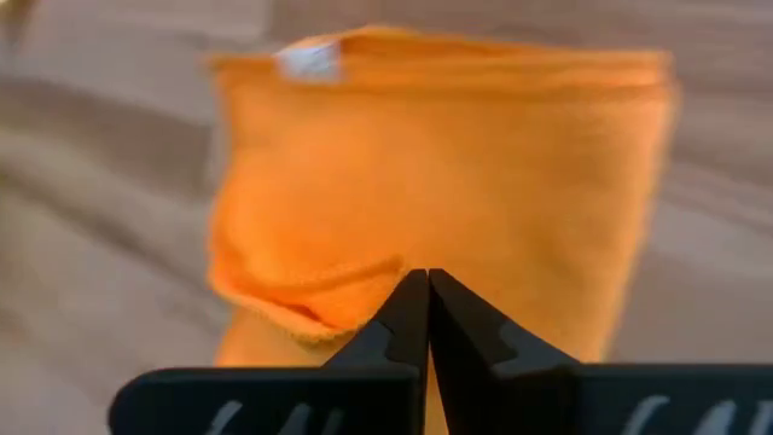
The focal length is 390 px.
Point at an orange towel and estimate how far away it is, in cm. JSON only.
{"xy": [457, 155], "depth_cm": 14.2}
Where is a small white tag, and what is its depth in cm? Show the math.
Location: (309, 64)
Edge pixels: (307, 47), (309, 80)
Apparent span = sqrt((309 - 307)**2 + (80 - 47)**2) = 33 px
Physical span ~ 1.3 cm
Distance = focal length * physical span / apparent span = 390 * 1.3 / 33 = 15.4 cm
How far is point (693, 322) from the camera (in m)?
0.116
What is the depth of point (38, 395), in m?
0.274
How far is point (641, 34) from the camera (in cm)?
12.0
